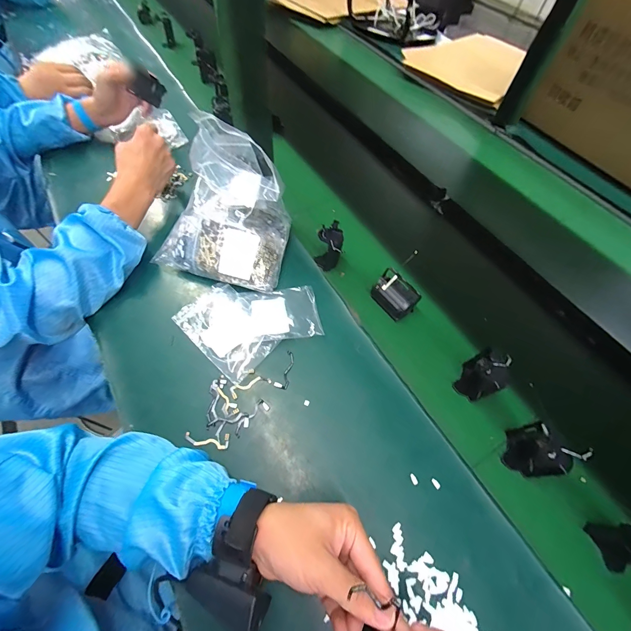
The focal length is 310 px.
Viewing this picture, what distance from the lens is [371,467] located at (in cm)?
37.8

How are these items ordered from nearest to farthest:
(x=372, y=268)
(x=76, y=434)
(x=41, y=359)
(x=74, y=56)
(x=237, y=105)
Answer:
1. (x=76, y=434)
2. (x=237, y=105)
3. (x=372, y=268)
4. (x=41, y=359)
5. (x=74, y=56)

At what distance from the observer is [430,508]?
1.176 ft

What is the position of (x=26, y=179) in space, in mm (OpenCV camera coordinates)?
(-751, -353, 807)

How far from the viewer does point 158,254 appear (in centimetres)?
51.5

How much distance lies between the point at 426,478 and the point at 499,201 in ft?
2.833

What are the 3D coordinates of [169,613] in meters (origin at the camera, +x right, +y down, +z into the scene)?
(-0.152, 0.310, 0.322)

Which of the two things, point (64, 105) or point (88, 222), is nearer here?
point (88, 222)

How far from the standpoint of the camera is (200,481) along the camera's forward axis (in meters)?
0.295

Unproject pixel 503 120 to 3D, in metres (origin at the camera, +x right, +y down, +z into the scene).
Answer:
(0.473, -0.490, 0.779)

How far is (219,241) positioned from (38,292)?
9.41 inches

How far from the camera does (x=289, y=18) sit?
1066mm

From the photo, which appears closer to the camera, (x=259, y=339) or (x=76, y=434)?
(x=76, y=434)

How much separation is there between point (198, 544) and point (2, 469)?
0.182 m

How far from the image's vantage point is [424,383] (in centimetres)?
43.6

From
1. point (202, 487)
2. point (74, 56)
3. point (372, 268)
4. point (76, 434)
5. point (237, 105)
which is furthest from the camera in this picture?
point (74, 56)

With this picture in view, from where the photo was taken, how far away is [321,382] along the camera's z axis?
42.3 centimetres

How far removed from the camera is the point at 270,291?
1.606 ft

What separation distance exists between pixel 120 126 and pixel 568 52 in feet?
3.322

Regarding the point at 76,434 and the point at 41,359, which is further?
the point at 41,359

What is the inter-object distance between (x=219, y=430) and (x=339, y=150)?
70.4cm

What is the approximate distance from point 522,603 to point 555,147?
0.965 metres

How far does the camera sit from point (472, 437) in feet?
1.343
